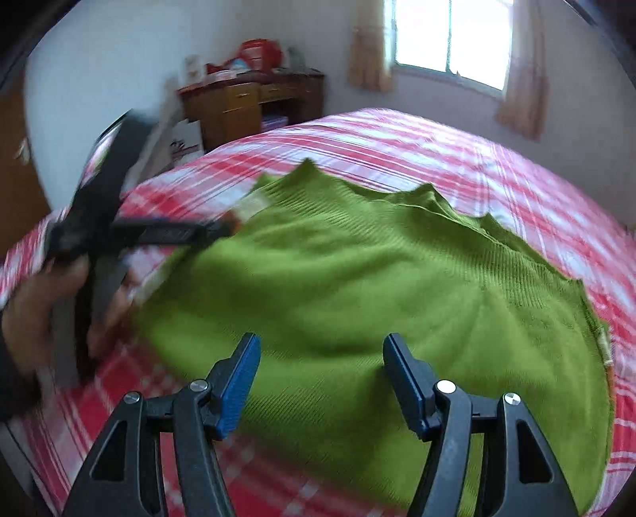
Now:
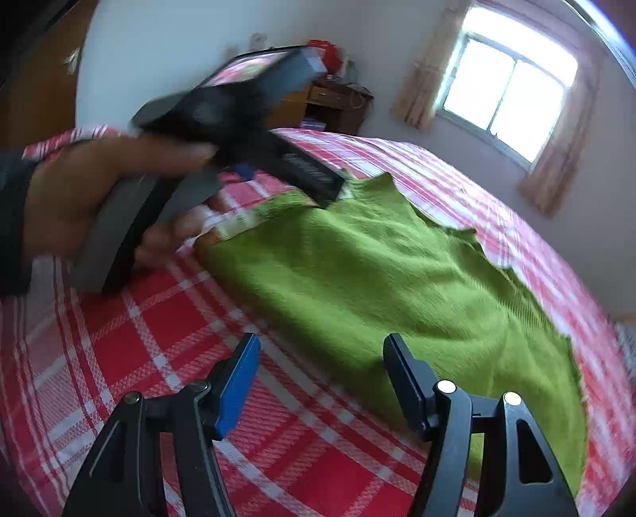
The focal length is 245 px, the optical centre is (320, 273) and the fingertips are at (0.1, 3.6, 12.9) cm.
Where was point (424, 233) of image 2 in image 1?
[359, 213]
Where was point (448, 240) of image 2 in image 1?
[393, 209]
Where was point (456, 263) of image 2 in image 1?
[401, 238]
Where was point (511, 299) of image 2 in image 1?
[490, 257]
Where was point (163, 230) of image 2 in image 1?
[97, 326]
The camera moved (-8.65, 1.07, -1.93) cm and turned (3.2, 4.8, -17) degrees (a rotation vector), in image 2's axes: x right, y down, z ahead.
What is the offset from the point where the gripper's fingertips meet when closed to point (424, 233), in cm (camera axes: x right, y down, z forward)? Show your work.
In image 1: (359, 213)
Lens distortion: too large to triangulate
Estimated depth ≈ 25.9 cm
Right of the camera ≈ 11.9 cm
Down from the camera ≈ -4.6 cm
Offset = (right, down, depth) - fingertips = (11.9, -4.6, 25.9) - (0.1, 3.6, 12.9) = (11.8, -8.2, 13.0) cm
Would closing now pinch that exact spot? no
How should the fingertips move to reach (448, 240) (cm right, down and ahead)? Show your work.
In image 1: (393, 209)
Lens distortion: too large to triangulate
Estimated depth ≈ 26.8 cm
Right of the camera ≈ 15.7 cm
Down from the camera ≈ -4.1 cm
Offset = (right, down, depth) - fingertips = (15.7, -4.1, 26.8) - (0.1, 3.6, 12.9) = (15.6, -7.7, 13.9) cm
Would closing now pinch that exact spot? no
